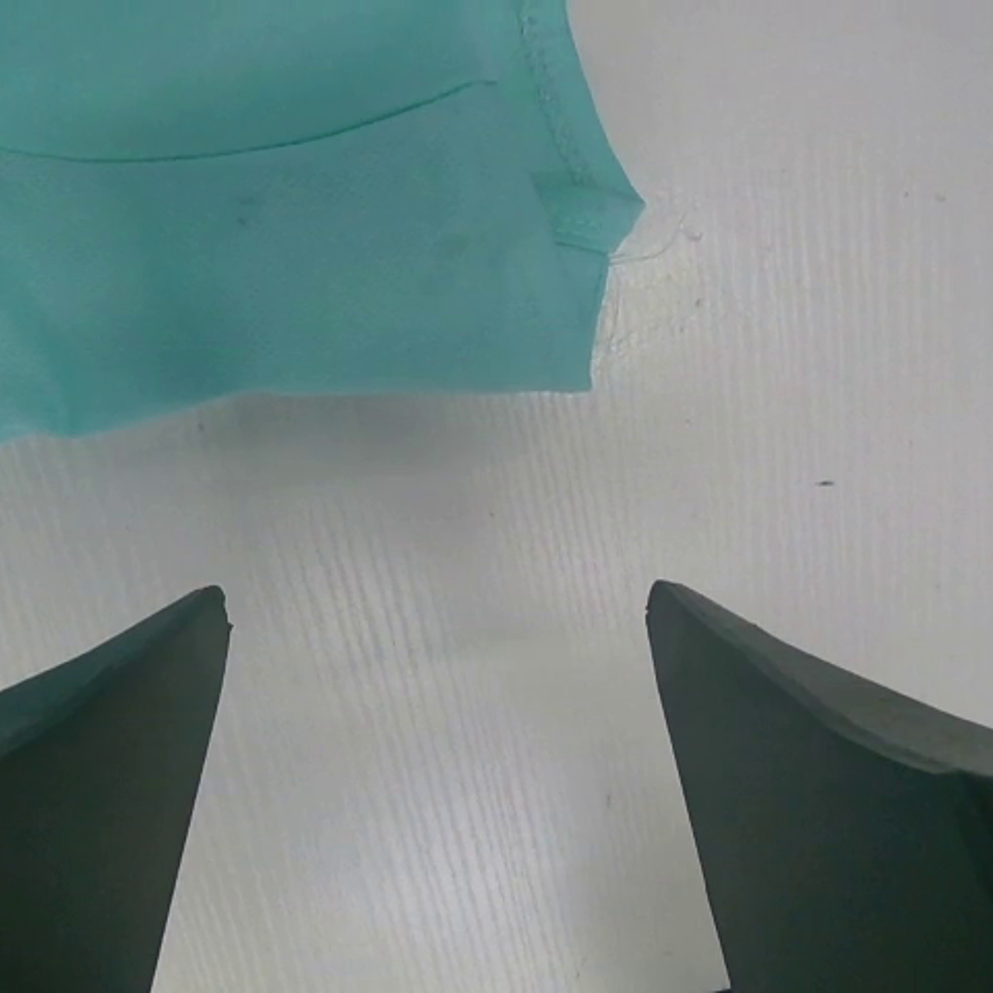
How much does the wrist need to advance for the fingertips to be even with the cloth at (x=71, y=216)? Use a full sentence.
Along the tool axis, the cloth sits beyond the tool tip by 3.9 inches.
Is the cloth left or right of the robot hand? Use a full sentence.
To center on the cloth, the arm must translate left.
